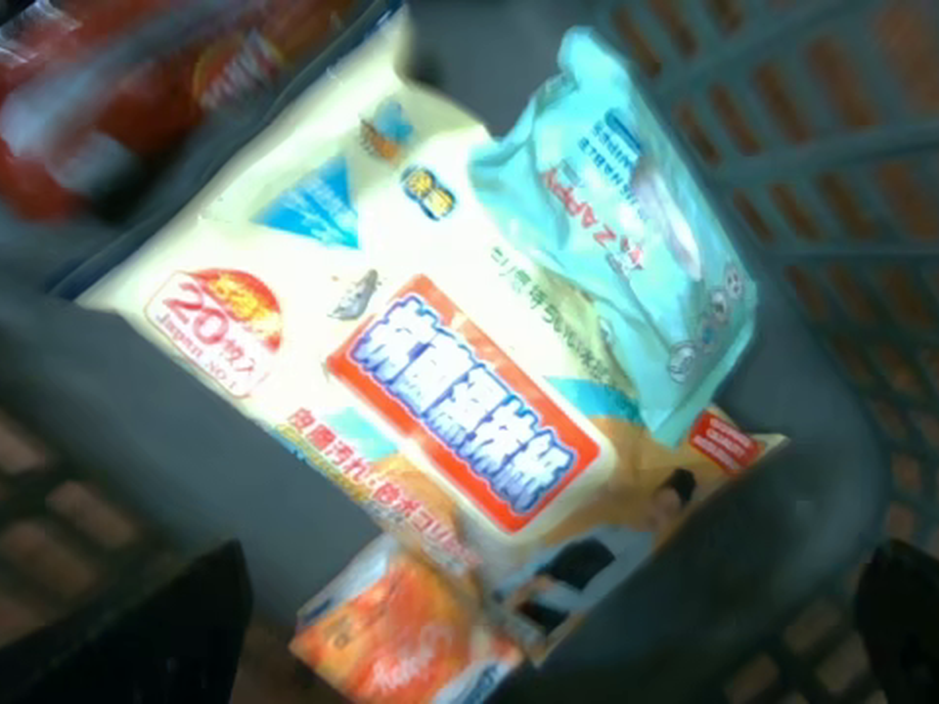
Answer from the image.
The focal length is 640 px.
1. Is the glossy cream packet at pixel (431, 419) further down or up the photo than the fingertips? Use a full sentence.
The glossy cream packet at pixel (431, 419) is further up in the photo.
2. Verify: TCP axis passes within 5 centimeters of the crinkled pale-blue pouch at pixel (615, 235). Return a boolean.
True
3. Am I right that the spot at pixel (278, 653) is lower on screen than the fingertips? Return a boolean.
True.
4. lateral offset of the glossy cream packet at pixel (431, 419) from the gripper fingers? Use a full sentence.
The lateral move that lines the hand up with the glossy cream packet at pixel (431, 419) is 3.8 centimeters left.
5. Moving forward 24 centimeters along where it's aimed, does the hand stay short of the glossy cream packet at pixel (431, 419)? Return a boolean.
False
